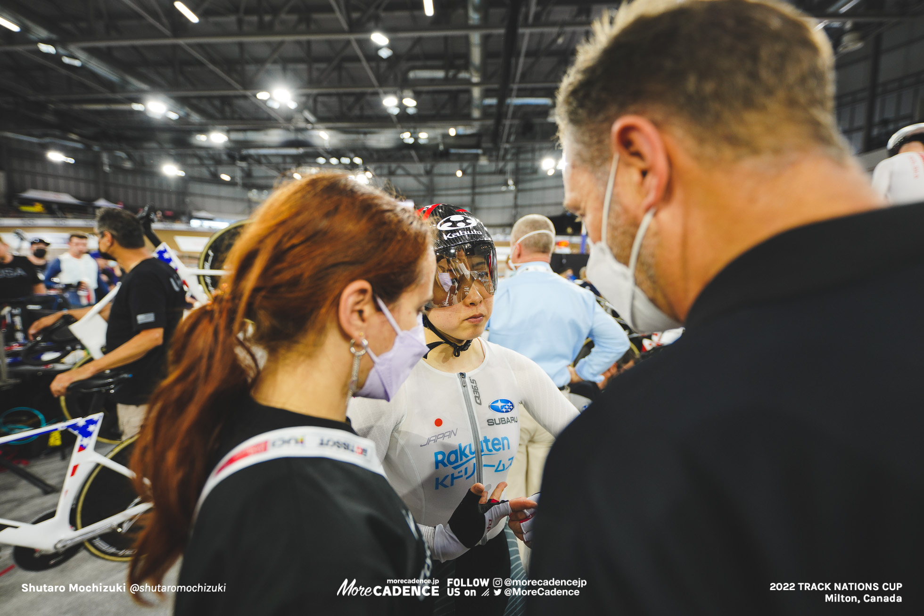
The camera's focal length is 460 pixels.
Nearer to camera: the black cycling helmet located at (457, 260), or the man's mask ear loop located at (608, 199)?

The man's mask ear loop

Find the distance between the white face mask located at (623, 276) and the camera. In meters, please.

Around 0.389 meters

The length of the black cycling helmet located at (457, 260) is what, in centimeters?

Around 22.8 centimeters

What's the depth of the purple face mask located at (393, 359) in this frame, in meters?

Around 0.511 meters

